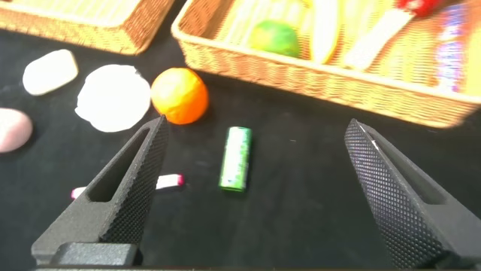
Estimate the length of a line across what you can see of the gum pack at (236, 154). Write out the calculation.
Physical span ≈ 8.4 cm
Edges: (231, 191), (241, 126)
Span in the image = √((241 - 231)² + (191 - 126)²) = 66 px
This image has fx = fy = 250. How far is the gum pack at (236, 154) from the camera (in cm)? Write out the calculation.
Depth = focal length · physical span / span in the image = 250 · 8.4 / 66 = 31.8 cm
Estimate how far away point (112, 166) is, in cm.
9.0
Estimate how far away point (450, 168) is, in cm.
28.8
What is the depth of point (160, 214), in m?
0.314
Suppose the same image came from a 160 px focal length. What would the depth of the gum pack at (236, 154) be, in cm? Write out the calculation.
Depth = focal length · physical span / span in the image = 160 · 8.4 / 66 = 20.4 cm
